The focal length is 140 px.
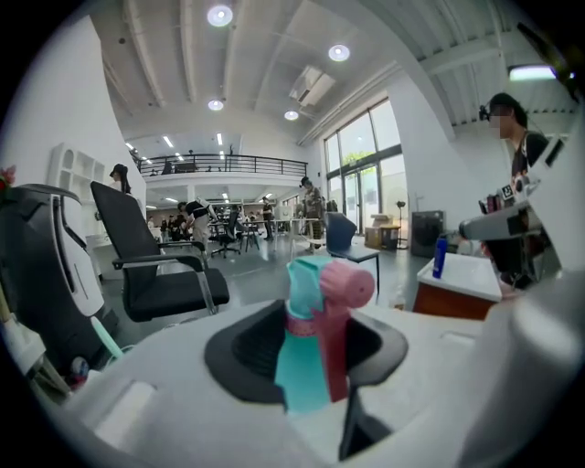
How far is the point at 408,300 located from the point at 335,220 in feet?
3.460

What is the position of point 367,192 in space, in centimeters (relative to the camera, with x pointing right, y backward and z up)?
(222.4, -399.6, 123.1)

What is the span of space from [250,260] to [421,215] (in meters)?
3.264

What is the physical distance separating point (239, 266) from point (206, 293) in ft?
5.616

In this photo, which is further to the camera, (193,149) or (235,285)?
(193,149)

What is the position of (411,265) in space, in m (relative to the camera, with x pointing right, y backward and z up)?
(1.784, -1.757, -0.536)

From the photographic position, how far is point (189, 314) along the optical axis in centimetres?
92.5

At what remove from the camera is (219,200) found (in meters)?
6.204

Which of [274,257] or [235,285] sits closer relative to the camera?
[235,285]

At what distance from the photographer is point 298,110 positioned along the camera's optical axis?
424.7 cm

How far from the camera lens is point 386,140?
3.068m

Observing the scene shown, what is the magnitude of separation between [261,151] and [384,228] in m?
5.348

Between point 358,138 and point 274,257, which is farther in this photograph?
point 358,138

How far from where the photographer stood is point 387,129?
294.5cm

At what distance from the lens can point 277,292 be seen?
1331 mm

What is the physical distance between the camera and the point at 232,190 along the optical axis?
5443mm

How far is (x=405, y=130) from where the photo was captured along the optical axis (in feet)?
7.745

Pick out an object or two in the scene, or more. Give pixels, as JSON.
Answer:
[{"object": "spray bottle", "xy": [306, 361]}]
